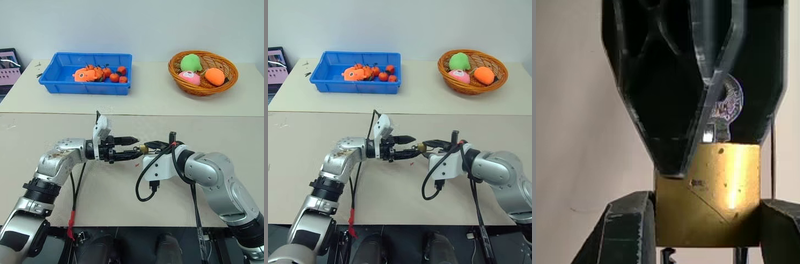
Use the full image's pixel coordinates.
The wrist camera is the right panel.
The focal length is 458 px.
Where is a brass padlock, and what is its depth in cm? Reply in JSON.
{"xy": [708, 210], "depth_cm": 10.3}
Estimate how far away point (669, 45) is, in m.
0.080
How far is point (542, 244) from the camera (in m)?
0.169
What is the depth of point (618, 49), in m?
0.083
